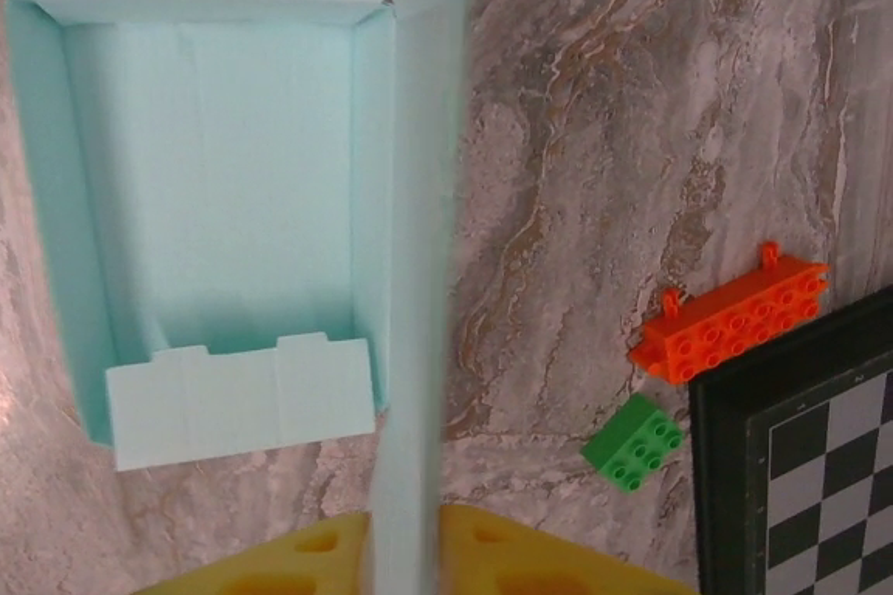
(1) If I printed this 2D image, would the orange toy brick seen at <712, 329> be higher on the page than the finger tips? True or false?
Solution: true
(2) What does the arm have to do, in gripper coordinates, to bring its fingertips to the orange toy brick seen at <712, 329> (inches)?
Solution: right: 6.3 inches, down: 2.7 inches, forward: 8.0 inches
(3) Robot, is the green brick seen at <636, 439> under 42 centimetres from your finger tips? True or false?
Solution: true
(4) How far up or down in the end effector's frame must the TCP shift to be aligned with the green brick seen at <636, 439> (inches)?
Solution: down: 5.2 inches
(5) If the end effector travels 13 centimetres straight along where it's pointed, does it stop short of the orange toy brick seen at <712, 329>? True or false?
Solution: true
